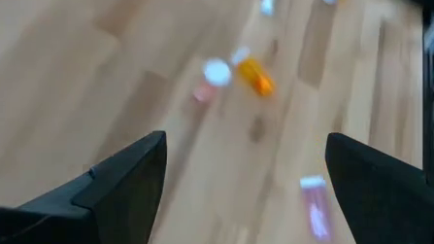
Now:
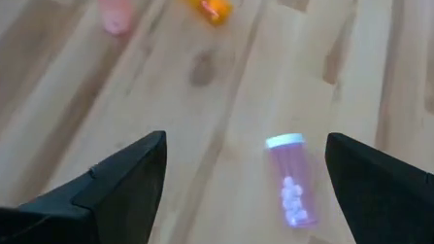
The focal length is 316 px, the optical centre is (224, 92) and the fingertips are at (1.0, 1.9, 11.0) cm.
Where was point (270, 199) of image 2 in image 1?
[303, 224]
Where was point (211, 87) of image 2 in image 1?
[262, 142]
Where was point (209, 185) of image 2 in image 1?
[265, 213]
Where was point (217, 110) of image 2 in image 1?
[267, 159]
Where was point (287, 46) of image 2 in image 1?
[309, 114]
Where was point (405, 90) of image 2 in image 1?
[382, 145]
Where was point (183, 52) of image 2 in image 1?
[244, 116]
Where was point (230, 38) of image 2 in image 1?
[273, 106]
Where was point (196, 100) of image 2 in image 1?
[253, 152]
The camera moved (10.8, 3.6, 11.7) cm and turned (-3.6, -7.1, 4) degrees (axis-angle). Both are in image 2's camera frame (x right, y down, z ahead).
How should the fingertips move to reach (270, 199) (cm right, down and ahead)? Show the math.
Same point in image 1: (303, 224)
Lens distortion: small
Without the rotation = (303, 224) rotated by (3.6, 7.1, -4) degrees = (352, 199)
Shift in x = 352 - 270 = 82 px
Pixels from centre = 352 - 224 = 128 px
Depth = (focal length * move right - pixels from centre * move ahead) / shift = (316 * 10.8 - 128 * 11.7) / 82 = (3412.8 - 1497.6) / 82 = 1915.2 / 82 = 23.4 cm
Right of the camera = (x - centre x) * depth / focal length = (270 - 224) * 23.4 / 316 = 3.4 cm
Down from the camera = (y - centre y) * depth / focal length = (199 - 92) * 23.4 / 316 = 7.9 cm
Offset = (right, down, depth) - fingertips = (3.4, 7.9, 23.4) - (1.0, 1.9, 11.0) = (2.4, 6.0, 12.4) cm
Between the fingers? no
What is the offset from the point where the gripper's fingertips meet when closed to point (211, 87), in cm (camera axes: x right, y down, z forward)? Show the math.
Same point in image 1: (262, 142)
Lens distortion: small
Without the rotation = (262, 142) rotated by (3.6, 7.1, -4) degrees = (305, 119)
Shift in x = 305 - 211 = 94 px
Pixels from centre = 305 - 224 = 81 px
Depth = (focal length * move right - pixels from centre * move ahead) / shift = (316 * 10.8 - 81 * 11.7) / 94 = (3412.8 - 947.7) / 94 = 2465.1 / 94 = 26.2 cm
Right of the camera = (x - centre x) * depth / focal length = (211 - 224) * 26.2 / 316 = -1.1 cm
Down from the camera = (y - centre y) * depth / focal length = (87 - 92) * 26.2 / 316 = -0.4 cm
Offset = (right, down, depth) - fingertips = (-1.1, -0.4, 26.2) - (1.0, 1.9, 11.0) = (-2.1, -2.3, 15.2) cm
Between the fingers? no
